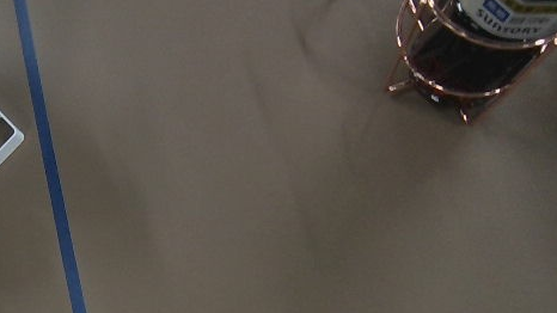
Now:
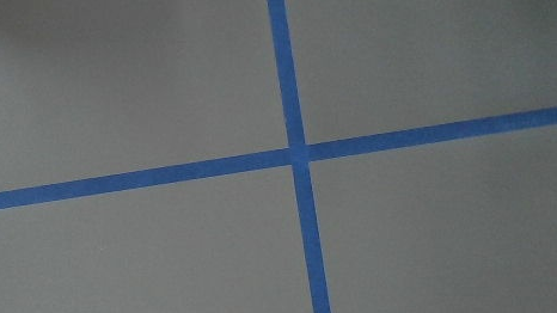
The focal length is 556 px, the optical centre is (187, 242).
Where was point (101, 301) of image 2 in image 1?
out of view
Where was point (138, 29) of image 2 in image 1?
out of view
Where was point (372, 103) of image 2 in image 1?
out of view
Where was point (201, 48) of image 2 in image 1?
out of view
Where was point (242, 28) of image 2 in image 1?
out of view
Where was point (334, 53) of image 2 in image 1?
out of view
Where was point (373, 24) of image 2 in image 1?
out of view
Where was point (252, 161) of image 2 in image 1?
out of view
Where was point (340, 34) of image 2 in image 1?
out of view
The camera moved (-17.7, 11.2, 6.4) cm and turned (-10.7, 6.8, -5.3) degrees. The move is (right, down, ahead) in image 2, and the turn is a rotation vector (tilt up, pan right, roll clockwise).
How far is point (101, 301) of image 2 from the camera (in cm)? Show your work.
In image 1: out of view, so can't triangulate
Estimated depth ≈ 33.0 cm
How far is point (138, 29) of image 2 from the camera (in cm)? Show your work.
In image 1: out of view, so can't triangulate
Estimated depth ≈ 32.8 cm
